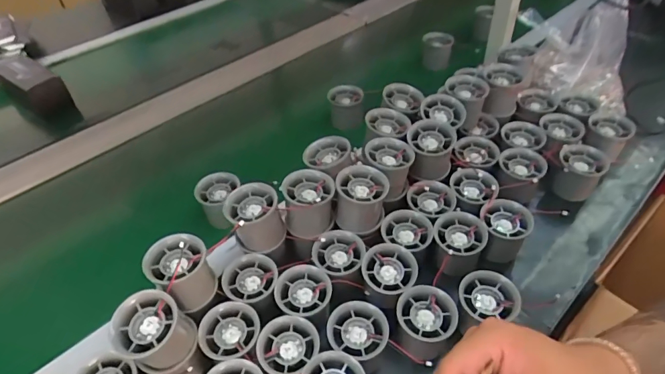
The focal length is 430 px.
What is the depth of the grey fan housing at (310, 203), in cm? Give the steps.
Edges: (307, 168), (307, 238)
Actual size ≈ 7.8 cm
Size in the image = 238 − 168 = 70 px
Distance from the camera = focal length × actual size / size in the image = 430 × 7.8 / 70 = 47.9 cm
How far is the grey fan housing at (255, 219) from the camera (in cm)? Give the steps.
Edges: (241, 185), (273, 249)
Actual size ≈ 7.7 cm
Size in the image = √((273 − 241)² + (249 − 185)²) = 72 px
Distance from the camera = focal length × actual size / size in the image = 430 × 7.7 / 72 = 46.0 cm
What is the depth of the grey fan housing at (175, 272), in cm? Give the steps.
Edges: (153, 244), (213, 297)
Actual size ≈ 8.0 cm
Size in the image = √((213 − 153)² + (297 − 244)²) = 80 px
Distance from the camera = focal length × actual size / size in the image = 430 × 8.0 / 80 = 43.0 cm
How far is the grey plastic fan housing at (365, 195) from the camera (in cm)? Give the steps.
Edges: (360, 164), (360, 234)
Actual size ≈ 7.9 cm
Size in the image = 234 − 164 = 70 px
Distance from the camera = focal length × actual size / size in the image = 430 × 7.9 / 70 = 48.5 cm
